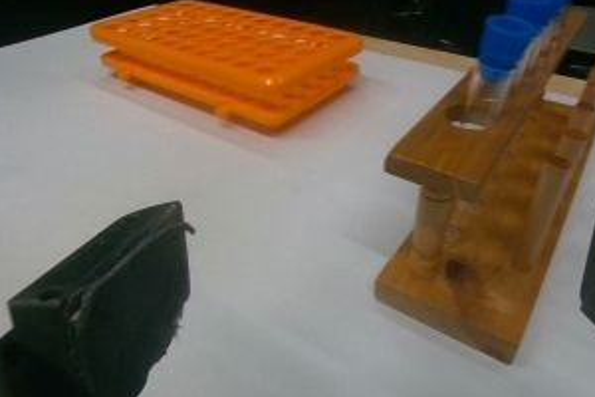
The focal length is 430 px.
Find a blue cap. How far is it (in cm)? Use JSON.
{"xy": [508, 34], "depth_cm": 14.4}
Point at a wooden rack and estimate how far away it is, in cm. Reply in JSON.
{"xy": [502, 187], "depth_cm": 25.7}
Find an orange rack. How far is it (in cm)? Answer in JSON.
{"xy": [252, 64], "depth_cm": 33.4}
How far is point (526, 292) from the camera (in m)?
0.20
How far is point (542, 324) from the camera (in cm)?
19.9
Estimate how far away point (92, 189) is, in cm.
28.6
